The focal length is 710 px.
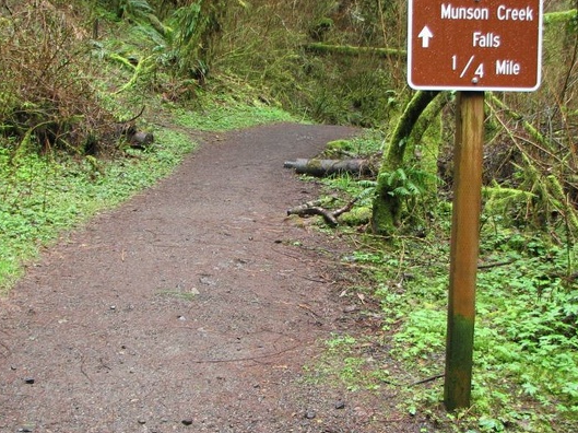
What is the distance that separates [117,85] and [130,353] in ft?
34.0

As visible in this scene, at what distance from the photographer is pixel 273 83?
21.5 meters

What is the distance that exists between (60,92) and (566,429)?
8.17m

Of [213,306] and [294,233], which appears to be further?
[294,233]

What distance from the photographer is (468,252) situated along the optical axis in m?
3.82

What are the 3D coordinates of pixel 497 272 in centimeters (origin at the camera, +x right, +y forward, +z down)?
(193, 652, 52)

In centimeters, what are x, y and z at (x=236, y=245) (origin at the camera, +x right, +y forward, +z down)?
(-55, 737, 30)

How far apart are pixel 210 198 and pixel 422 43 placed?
6.36 m

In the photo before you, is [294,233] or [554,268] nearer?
[554,268]

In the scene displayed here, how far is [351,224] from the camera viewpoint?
26.4 ft

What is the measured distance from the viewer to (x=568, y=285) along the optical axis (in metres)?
5.74

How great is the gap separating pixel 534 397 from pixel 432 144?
14.6 feet

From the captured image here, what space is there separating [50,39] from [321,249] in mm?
5358

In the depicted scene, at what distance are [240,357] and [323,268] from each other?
208cm

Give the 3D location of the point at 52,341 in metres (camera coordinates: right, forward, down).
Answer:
(-1.67, 5.03, 0.89)

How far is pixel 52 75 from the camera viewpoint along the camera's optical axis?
985cm

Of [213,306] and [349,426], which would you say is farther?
[213,306]

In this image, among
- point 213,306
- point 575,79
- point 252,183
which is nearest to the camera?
point 213,306

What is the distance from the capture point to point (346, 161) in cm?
1101

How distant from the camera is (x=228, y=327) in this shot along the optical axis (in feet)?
17.6

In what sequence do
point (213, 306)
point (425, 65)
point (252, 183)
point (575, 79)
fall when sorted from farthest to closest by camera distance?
point (252, 183), point (575, 79), point (213, 306), point (425, 65)

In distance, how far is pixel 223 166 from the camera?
12.1 meters

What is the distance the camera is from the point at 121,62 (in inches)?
607
